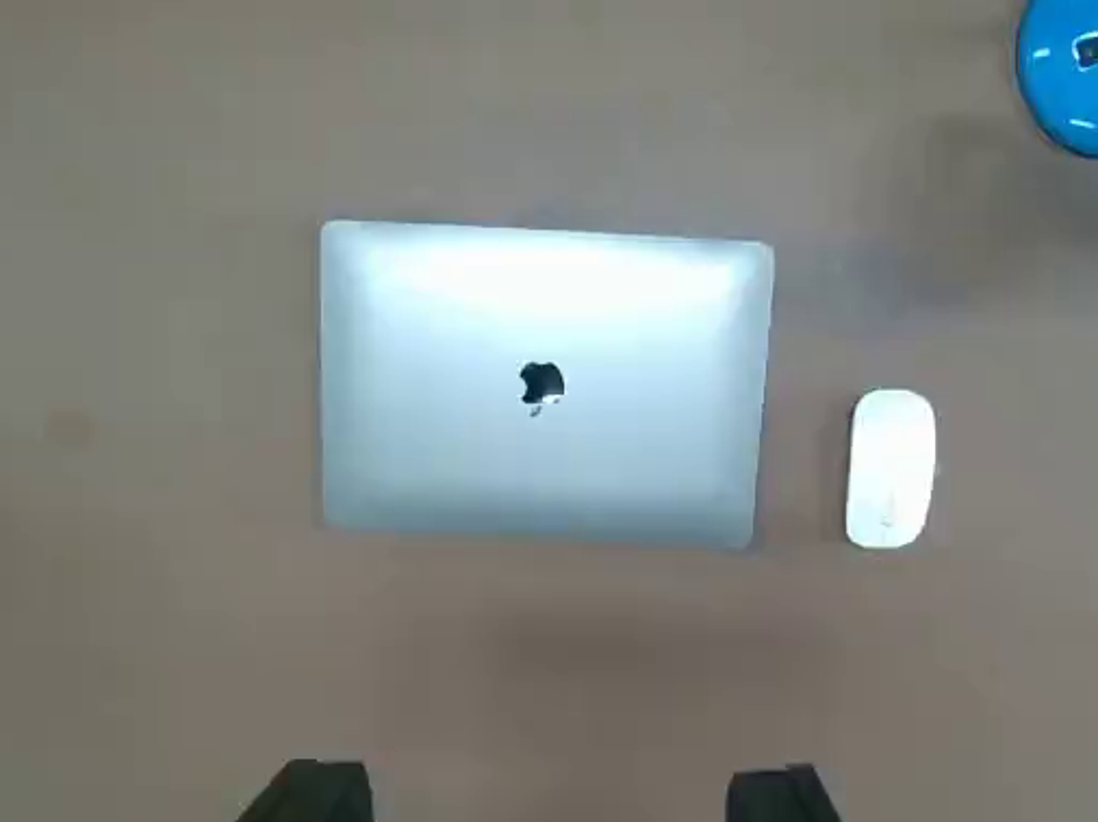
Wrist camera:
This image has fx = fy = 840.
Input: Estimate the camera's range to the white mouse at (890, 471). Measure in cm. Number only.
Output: 58.5
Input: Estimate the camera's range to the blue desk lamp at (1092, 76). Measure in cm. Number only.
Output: 53.6
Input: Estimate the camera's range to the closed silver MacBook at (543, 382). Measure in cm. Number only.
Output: 57.5
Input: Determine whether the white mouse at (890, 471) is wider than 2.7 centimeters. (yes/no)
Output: yes
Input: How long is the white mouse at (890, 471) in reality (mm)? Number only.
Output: 113
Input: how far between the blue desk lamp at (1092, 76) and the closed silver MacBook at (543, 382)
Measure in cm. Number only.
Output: 40.7
